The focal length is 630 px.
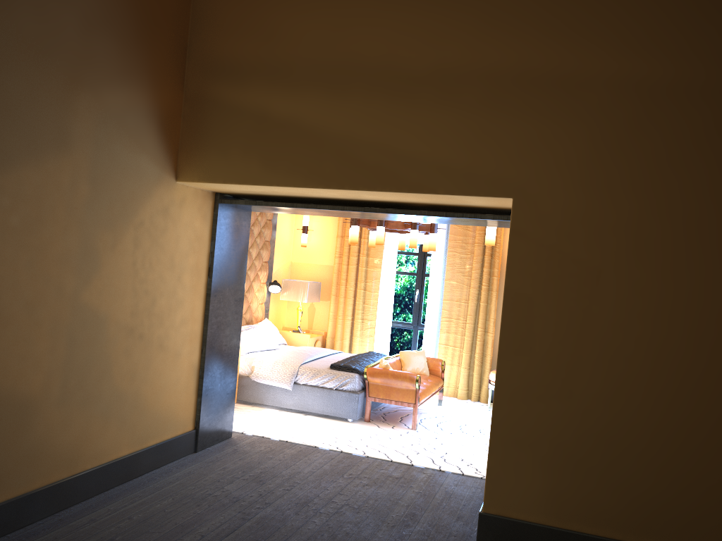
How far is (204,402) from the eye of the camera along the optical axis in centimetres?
530

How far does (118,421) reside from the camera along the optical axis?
14.3 ft

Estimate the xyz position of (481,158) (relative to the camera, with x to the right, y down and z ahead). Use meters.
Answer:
(0.77, -0.80, 4.00)

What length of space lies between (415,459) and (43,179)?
378cm

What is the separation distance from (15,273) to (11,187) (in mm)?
466

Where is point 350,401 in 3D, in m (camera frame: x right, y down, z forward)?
(-0.12, 1.27, 6.73)

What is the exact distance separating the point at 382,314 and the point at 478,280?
1466 mm

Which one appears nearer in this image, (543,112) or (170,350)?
(543,112)

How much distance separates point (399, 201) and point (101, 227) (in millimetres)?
2069

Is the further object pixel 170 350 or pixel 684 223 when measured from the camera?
pixel 170 350

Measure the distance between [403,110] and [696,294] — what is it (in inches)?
83.7

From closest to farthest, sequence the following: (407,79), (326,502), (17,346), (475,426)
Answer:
1. (17,346)
2. (407,79)
3. (326,502)
4. (475,426)

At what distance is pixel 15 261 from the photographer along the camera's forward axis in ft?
11.2

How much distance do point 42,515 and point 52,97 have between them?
2455mm

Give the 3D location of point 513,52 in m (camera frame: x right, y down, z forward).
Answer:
(0.96, -1.46, 3.95)

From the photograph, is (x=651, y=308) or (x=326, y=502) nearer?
(x=651, y=308)

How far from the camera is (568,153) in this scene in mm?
3837

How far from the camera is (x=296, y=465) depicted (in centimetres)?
519

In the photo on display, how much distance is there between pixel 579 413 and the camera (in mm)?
3806

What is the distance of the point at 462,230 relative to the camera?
8683 millimetres

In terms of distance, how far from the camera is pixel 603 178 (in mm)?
3774

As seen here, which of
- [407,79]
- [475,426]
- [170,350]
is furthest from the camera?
[475,426]

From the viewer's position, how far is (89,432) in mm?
4078
